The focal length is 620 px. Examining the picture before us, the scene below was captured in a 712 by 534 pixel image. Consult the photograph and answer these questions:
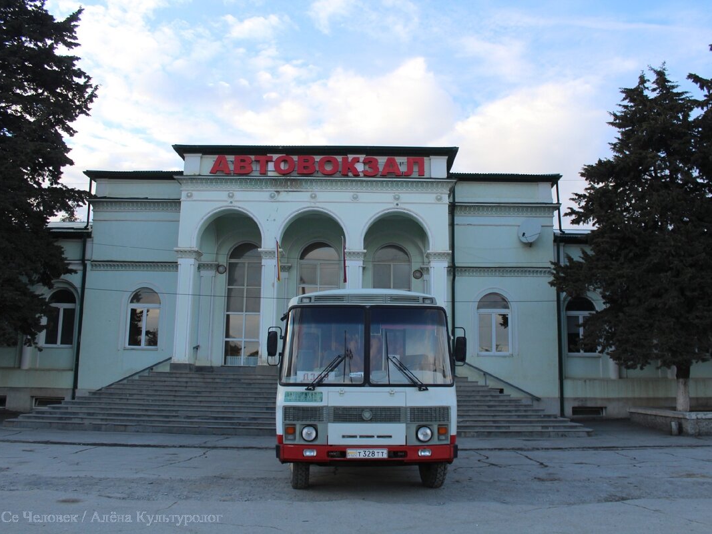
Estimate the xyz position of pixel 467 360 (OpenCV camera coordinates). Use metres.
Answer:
(3.87, 3.23, 21.35)

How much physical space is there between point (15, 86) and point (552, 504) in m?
18.6

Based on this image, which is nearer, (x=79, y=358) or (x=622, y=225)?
(x=622, y=225)

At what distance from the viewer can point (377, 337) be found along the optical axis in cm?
838

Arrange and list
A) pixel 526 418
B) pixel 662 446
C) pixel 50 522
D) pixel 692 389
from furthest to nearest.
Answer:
pixel 692 389 > pixel 526 418 > pixel 662 446 > pixel 50 522

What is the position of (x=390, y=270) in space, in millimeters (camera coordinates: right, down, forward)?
(1303, 136, 23123)

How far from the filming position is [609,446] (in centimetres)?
1440

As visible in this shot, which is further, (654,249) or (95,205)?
(95,205)

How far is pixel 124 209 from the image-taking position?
22.8 meters

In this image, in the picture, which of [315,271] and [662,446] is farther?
[315,271]

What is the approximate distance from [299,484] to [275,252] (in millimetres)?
12792

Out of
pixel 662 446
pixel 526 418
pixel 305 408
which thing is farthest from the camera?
pixel 526 418

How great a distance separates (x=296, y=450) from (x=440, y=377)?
7.02 ft

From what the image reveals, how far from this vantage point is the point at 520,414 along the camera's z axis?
57.0ft

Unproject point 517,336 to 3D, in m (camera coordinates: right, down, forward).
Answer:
(5.67, 2.45, 21.57)

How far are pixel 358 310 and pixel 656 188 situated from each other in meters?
12.5

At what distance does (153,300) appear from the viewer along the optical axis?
74.3 feet

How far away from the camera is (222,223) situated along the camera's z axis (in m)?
23.0

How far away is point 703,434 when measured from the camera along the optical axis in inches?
641

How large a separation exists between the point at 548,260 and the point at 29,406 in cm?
1902

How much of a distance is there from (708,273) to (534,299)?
21.0 feet

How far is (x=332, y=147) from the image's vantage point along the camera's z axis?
839 inches

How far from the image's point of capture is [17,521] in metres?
6.76
